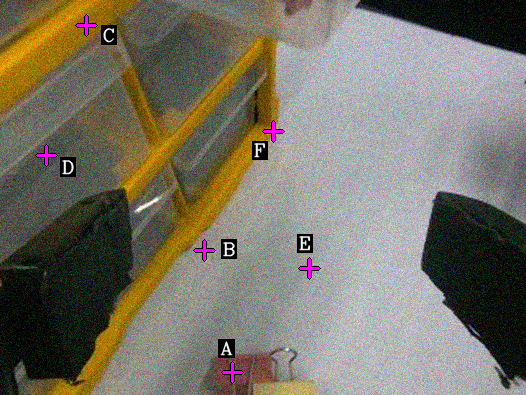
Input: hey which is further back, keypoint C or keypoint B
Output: keypoint B
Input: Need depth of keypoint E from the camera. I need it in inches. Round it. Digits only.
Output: 12
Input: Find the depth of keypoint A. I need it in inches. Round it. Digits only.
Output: 10
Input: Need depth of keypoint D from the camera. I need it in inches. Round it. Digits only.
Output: 6
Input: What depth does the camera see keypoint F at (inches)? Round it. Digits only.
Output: 14
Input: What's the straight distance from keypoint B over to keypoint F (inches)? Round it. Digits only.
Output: 5
